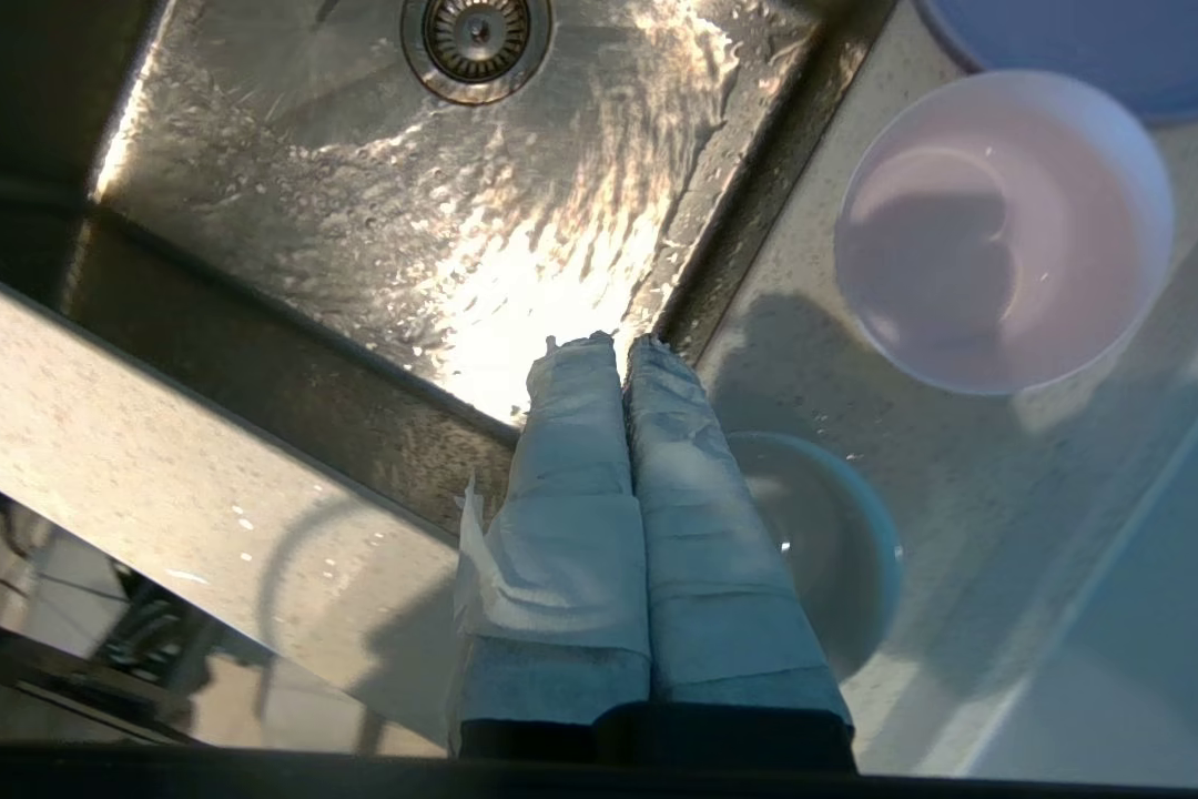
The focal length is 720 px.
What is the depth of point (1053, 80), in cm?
26.9
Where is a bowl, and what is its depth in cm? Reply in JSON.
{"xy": [1001, 226], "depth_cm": 30.3}
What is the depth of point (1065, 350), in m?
0.280
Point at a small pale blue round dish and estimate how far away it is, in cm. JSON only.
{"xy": [832, 555], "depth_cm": 32.7}
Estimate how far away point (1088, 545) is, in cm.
30.1
